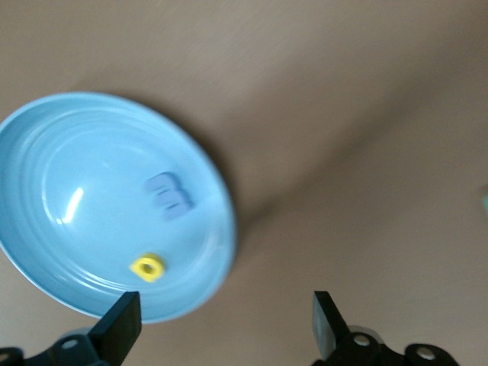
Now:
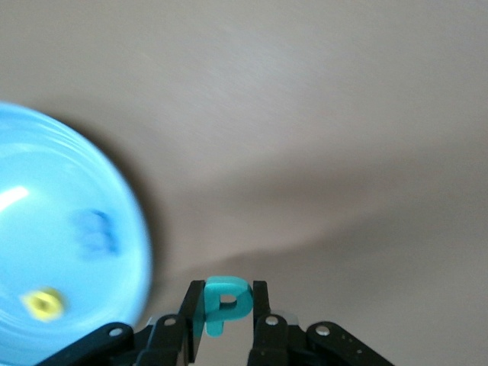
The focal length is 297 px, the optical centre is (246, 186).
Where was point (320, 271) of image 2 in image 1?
[395, 162]
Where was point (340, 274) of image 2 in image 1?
[416, 158]
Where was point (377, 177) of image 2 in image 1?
[437, 43]
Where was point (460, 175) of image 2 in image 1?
out of view
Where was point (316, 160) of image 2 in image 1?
[367, 48]
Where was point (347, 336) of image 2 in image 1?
on the gripper
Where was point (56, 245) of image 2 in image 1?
[139, 215]
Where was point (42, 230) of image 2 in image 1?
[121, 205]
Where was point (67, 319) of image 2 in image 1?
[172, 275]
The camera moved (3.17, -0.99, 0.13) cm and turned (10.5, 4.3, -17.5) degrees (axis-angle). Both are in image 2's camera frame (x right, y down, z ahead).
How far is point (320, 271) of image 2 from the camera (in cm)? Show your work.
Same point in image 1: (395, 162)
Lens distortion: small
With the camera's turn undone = (395, 162) rotated by (-10.5, -4.3, 17.5) degrees = (362, 258)
Shift in x = 362 - 320 = 42 px
Pixels from centre = 362 - 246 = 116 px
Depth = (focal length * move right - pixels from centre * move ahead) / shift = (297 * 3.17 - 116 * 0.13) / 42 = (941.49 - 15.08) / 42 = 926.41 / 42 = 22.1 cm
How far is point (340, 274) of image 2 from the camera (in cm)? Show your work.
Same point in image 1: (416, 158)
Lens distortion: small
With the camera's turn undone = (416, 158) rotated by (-10.5, -4.3, 17.5) degrees = (382, 260)
Shift in x = 382 - 340 = 42 px
Pixels from centre = 382 - 246 = 136 px
Depth = (focal length * move right - pixels from centre * move ahead) / shift = (297 * 3.17 - 136 * 0.13) / 42 = (941.49 - 17.68) / 42 = 923.81 / 42 = 22.0 cm
